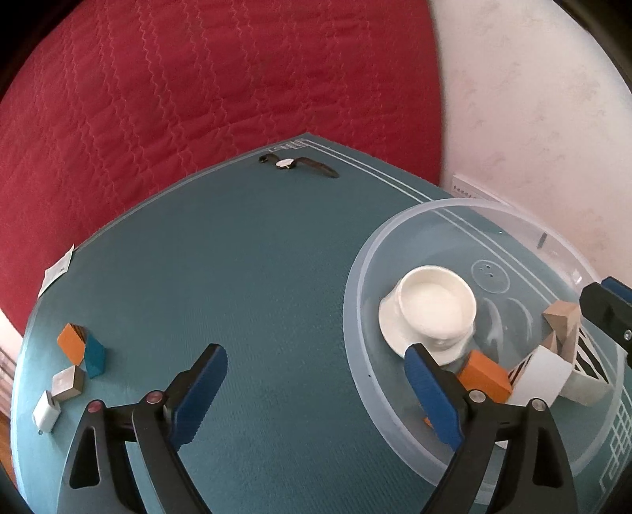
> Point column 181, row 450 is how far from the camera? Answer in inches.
4.2
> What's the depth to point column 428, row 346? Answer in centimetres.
11.5
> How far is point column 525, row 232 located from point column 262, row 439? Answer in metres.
0.262
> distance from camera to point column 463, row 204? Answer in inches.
6.9
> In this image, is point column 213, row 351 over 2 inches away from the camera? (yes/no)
yes
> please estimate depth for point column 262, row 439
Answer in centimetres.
11.1
